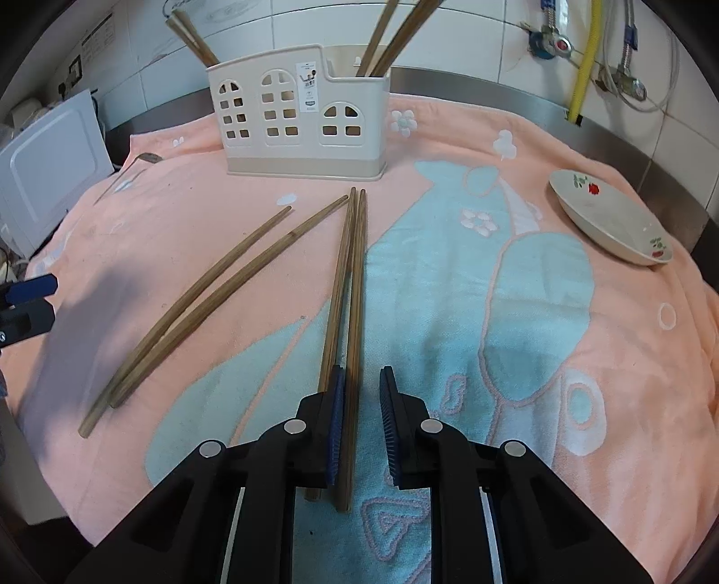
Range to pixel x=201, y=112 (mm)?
335 millimeters.
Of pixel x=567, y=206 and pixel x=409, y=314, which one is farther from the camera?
Pixel x=567, y=206.
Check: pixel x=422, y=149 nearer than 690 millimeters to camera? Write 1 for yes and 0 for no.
1
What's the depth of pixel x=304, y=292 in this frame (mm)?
164 millimeters.
